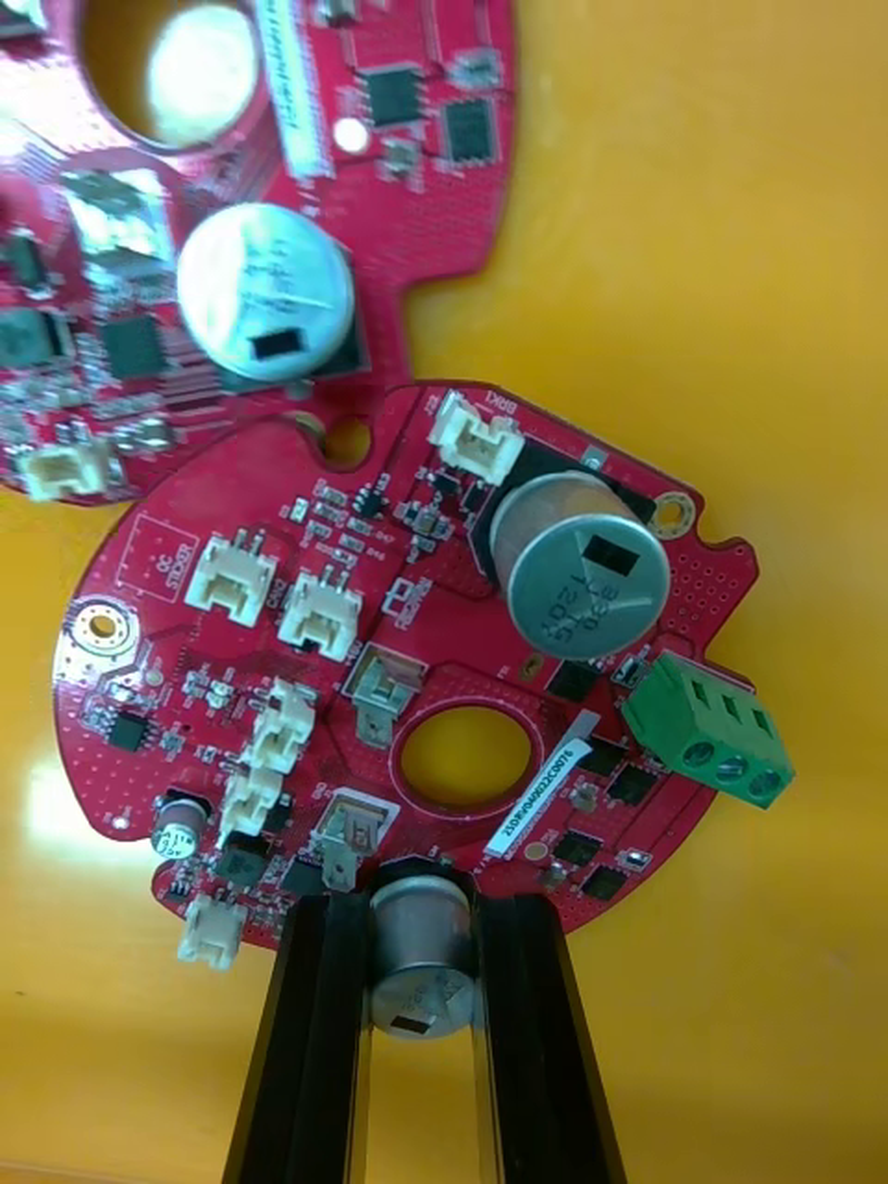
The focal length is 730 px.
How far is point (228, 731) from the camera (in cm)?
9.5
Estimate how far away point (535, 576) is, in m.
0.075
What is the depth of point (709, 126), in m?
0.080
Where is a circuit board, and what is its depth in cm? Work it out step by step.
Position in the image: (369, 605)
Edge pixels: (53, 681), (707, 645)
Size in pixels = √((707 − 53)² + (681 − 645)²) = 655 px
Physical size ≈ 8.4 cm
Depth = focal length × physical size ÷ size in pixels = 730 × 8.4 ÷ 655 = 9.4 cm
